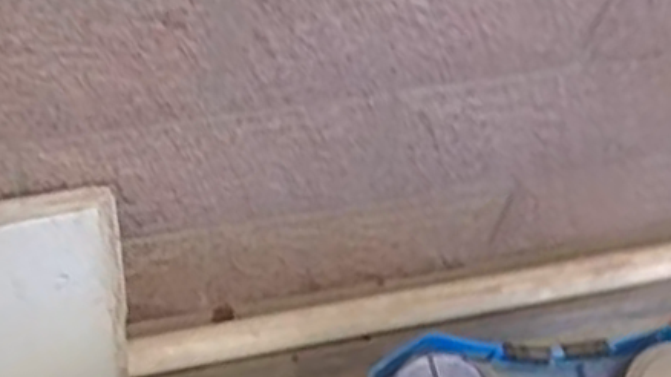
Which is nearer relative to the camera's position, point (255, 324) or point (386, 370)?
point (386, 370)

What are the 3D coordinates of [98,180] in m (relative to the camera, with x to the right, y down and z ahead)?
(-0.262, -0.009, 1.048)

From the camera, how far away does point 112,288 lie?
110.7cm

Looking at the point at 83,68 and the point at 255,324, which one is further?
the point at 255,324

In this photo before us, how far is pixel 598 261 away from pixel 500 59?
49.9 centimetres

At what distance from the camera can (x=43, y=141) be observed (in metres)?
0.981

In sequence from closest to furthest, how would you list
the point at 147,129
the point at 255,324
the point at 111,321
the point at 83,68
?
the point at 83,68, the point at 147,129, the point at 111,321, the point at 255,324

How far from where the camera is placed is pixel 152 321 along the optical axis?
1334 millimetres

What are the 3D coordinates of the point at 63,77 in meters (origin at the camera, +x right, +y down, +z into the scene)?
(-0.263, -0.108, 0.915)

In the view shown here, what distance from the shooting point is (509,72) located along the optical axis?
111.1 cm

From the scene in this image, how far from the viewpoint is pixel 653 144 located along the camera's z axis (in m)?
1.344

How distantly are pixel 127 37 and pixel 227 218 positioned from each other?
0.343 m

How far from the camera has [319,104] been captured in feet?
3.459

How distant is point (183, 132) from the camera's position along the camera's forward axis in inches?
40.57

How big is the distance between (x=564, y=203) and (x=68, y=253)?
2.340ft

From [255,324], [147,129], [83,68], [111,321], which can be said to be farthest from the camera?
[255,324]

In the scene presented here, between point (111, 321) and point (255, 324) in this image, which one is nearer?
point (111, 321)

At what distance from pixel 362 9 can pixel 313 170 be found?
0.247 m

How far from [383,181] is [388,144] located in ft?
0.228

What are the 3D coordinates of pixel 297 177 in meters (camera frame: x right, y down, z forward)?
(-0.046, -0.013, 1.142)

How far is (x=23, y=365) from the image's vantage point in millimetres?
1145

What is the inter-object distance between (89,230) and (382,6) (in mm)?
389

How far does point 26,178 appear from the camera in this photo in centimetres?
101.5
